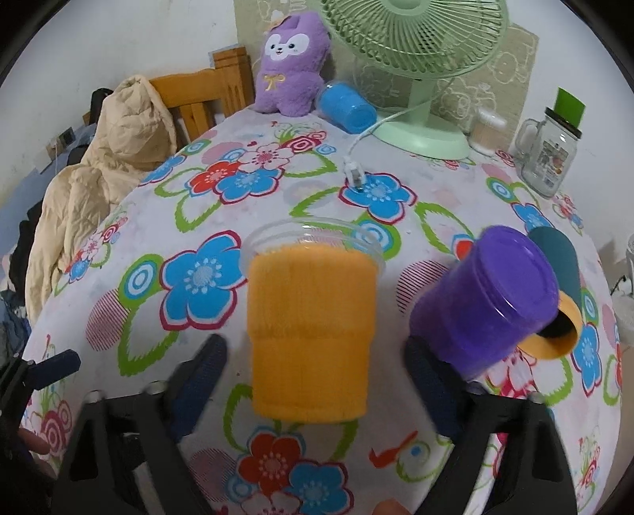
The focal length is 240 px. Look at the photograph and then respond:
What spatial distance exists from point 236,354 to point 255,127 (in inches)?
14.13

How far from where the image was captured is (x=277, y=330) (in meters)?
0.092

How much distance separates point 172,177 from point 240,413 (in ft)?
0.972

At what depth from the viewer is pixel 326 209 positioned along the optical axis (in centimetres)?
21.5

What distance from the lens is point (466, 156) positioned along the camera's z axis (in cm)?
29.0

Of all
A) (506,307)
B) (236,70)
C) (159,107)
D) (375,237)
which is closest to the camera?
(506,307)

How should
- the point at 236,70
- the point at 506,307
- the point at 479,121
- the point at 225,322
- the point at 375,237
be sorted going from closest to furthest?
the point at 506,307 → the point at 225,322 → the point at 375,237 → the point at 479,121 → the point at 236,70

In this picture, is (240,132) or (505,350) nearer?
(505,350)

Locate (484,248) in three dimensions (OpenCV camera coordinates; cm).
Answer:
(7.0, -1.0, 8.4)

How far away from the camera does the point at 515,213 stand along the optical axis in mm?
219

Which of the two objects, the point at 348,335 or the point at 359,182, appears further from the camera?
the point at 359,182

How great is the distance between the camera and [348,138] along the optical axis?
1.002 ft

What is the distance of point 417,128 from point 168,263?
0.362m

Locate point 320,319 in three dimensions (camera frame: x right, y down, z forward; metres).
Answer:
(0.002, 0.018, 0.091)

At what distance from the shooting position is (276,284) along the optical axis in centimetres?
9.7

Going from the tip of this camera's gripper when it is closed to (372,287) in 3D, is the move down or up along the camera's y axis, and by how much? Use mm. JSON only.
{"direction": "up", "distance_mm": 29}

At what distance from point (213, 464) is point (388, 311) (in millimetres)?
149

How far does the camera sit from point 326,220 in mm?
206

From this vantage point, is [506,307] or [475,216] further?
[475,216]

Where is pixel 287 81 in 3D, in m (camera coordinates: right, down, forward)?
(-0.047, -0.320, 0.317)

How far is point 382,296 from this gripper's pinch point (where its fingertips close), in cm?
6.0

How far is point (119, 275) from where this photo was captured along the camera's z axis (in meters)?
0.179

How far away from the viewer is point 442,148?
277mm

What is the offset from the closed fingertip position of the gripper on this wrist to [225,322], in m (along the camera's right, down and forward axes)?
(-0.062, -0.002, 0.025)

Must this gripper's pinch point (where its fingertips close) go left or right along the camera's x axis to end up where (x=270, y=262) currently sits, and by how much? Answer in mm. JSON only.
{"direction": "left", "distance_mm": 20}

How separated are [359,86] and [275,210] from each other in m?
0.364

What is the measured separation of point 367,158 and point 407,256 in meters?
0.155
